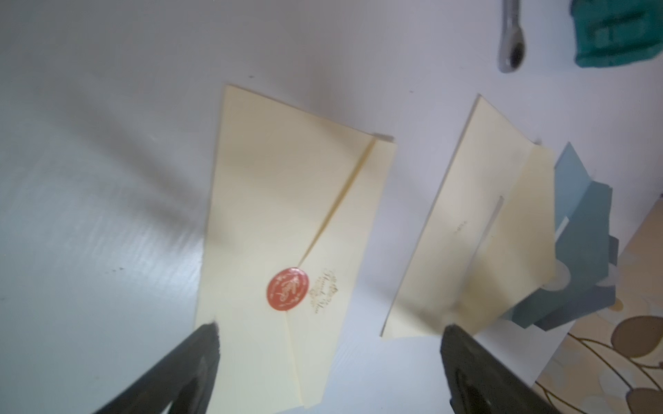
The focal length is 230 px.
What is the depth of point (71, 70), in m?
0.09
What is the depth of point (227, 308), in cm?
14.8
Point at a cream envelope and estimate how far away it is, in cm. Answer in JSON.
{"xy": [300, 173], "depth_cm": 14.2}
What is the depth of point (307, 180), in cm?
14.5
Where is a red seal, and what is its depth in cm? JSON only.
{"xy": [288, 285], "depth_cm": 16.1}
